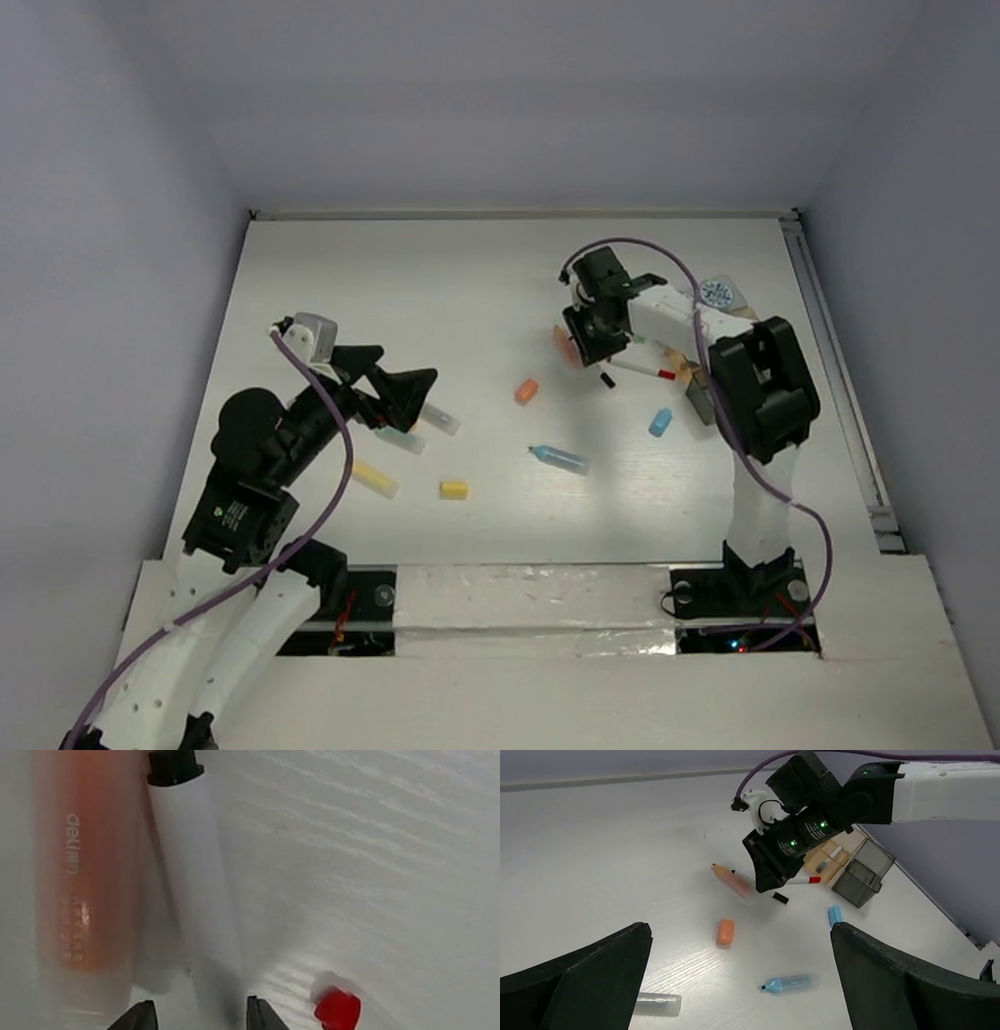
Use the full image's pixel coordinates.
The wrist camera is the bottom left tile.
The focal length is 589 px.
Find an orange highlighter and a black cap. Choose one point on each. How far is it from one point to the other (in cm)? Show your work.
Orange highlighter: at (88, 842), depth: about 12.9 cm
Black cap: at (174, 764), depth: about 12.4 cm
Offset in the image plane: about 2.5 cm
Depth offset = 12.9 - 12.4 = 0.5 cm
Distance = sqrt(offset in the image plane^2 + depth offset^2) = sqrt(2.5^2 + 0.5^2) = 2.5 cm
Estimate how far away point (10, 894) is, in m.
0.147
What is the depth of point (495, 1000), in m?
0.162
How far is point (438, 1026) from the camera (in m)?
0.166
